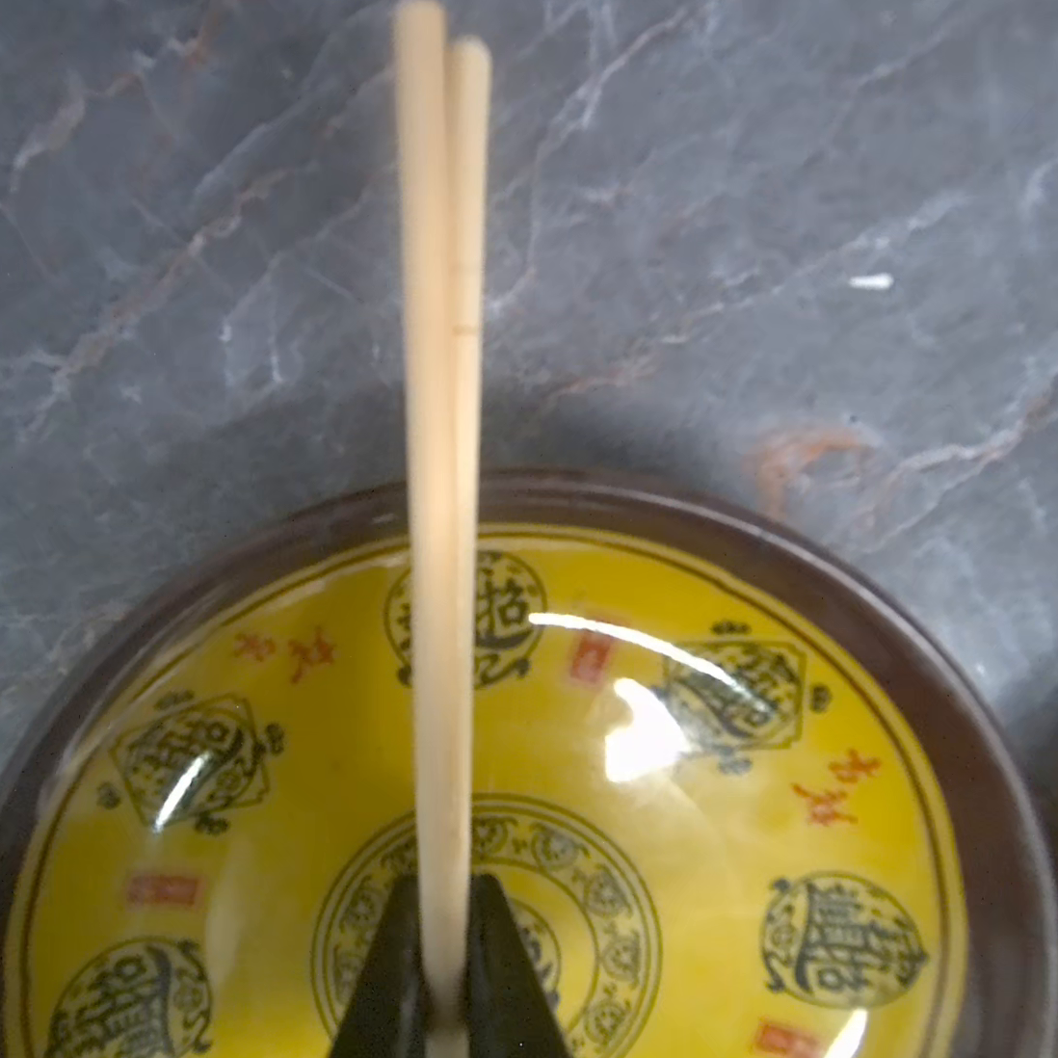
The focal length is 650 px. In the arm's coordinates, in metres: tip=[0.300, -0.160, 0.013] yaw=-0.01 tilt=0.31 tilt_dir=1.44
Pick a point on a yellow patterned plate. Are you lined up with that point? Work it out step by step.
Yellow patterned plate: pixel (674, 851)
Where the gripper would land: (443, 900)
Offset right in the picture ≈ 0.036 m
Offset up in the picture ≈ 0.005 m
Picture right, in the arm's axes = (cos(yaw), sin(yaw)) = (cos(-0.01), sin(-0.01)) = (1.000, -0.010)
Picture up, in the arm's axes = (-sin(yaw), cos(yaw)) = (0.010, 1.000)
Move = offset right · picture right + offset up · picture up = 0.036 · (1.000, -0.010) + 0.005 · (0.010, 1.000) = (0.036, 0.005) m
Goal = tip + move = (0.300, -0.160) + (0.036, 0.005) = (0.336, -0.155) m
Distance to move = √(0.036² + 0.005²) = 0.036 m
Lined up (within 0.02 m)? 0.036 ≥ 0.02, so no
